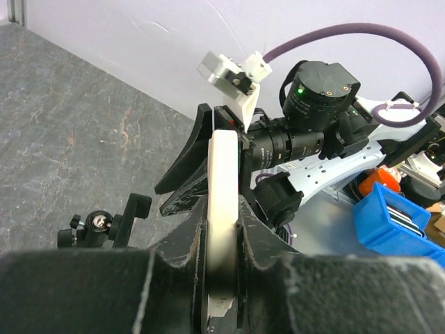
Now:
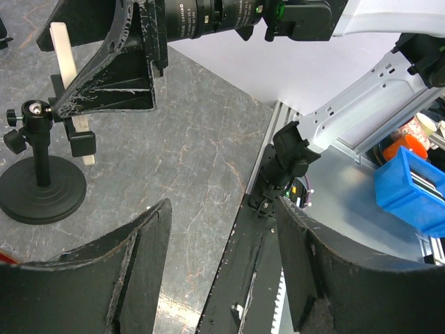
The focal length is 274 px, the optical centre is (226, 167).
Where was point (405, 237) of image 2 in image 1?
hidden
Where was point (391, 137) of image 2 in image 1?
[365, 172]
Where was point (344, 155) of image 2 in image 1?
[322, 192]
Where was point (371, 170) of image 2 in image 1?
[350, 206]
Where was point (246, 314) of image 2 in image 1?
out of view
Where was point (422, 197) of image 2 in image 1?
[401, 233]
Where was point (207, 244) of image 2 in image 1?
hidden
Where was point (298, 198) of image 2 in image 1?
hidden
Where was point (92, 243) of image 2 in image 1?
on the gripper
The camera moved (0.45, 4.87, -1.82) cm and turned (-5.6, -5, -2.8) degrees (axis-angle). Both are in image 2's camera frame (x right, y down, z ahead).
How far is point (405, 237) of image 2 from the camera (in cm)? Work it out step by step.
In image 1: hidden, so can't triangulate
Estimated depth ≈ 70.8 cm
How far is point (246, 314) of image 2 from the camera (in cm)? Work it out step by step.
In image 1: out of view, so can't triangulate
Estimated depth ≈ 42.9 cm
